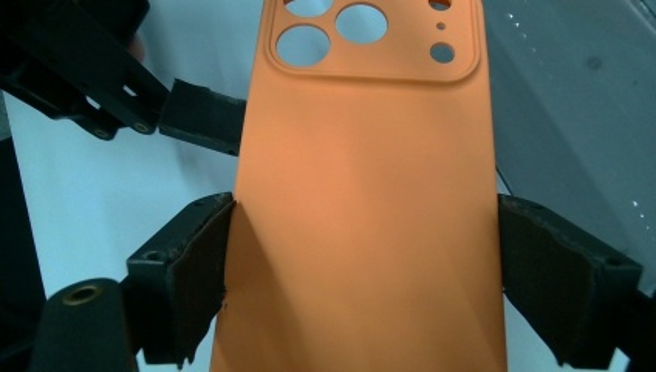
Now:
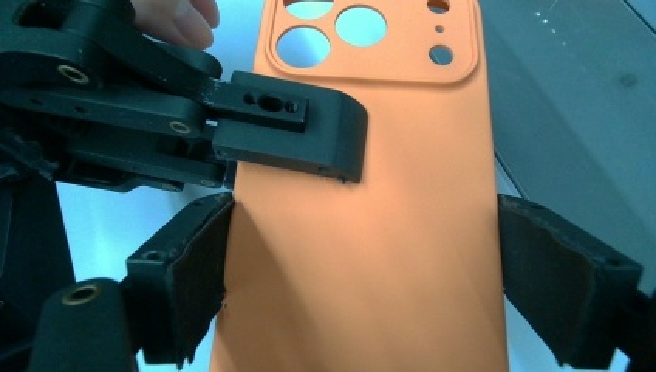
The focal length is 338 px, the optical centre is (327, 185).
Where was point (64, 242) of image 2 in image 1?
[23, 201]
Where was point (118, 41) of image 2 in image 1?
moved
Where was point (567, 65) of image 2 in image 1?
[540, 45]
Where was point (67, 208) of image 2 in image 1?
[27, 165]
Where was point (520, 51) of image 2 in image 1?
[498, 30]
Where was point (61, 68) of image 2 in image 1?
moved
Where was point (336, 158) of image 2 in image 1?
moved
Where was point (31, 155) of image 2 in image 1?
moved
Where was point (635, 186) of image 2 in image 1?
[596, 160]
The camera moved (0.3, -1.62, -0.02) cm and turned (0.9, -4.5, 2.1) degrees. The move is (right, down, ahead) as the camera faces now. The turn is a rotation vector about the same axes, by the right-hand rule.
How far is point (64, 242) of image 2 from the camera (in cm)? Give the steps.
Same point in image 1: (23, 201)
Lens distortion: small
Corrected for the turn = (23, 201) rotated by (-0.9, 4.5, -2.1) degrees = (68, 215)
Shift in y = 215 - 242 = -27 px
Pixels from centre = 215 - 185 = 30 px
Depth = (focal length × move down - pixels from centre × move ahead) / shift = (338 × (-1.62) - 30 × (-0.02)) / (-27) = (-547.56 - (-0.6)) / (-27) = -546.96 / (-27) = 20.3 cm
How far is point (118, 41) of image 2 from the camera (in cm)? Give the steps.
Same point in image 1: it moved, so can't triangulate
Depth ≈ 6.5 cm
